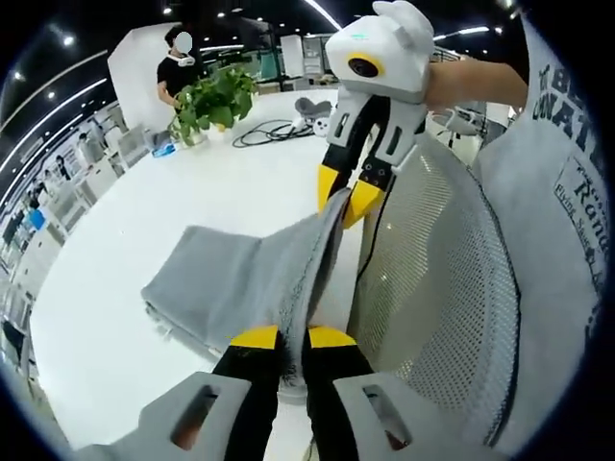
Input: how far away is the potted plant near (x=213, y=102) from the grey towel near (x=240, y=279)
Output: I get 64.8 cm.
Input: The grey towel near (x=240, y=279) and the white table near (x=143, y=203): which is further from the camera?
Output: The white table is deeper.
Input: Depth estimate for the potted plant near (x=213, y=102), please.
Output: Its depth is about 56.7 cm.
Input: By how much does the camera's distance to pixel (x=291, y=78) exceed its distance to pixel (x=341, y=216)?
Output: 252.5 cm farther.
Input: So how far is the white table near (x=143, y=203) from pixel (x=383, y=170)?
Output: roughly 65.9 cm
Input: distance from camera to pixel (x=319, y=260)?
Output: About 12.6 cm from the camera.
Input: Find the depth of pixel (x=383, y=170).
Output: 14.7 cm, roughly.
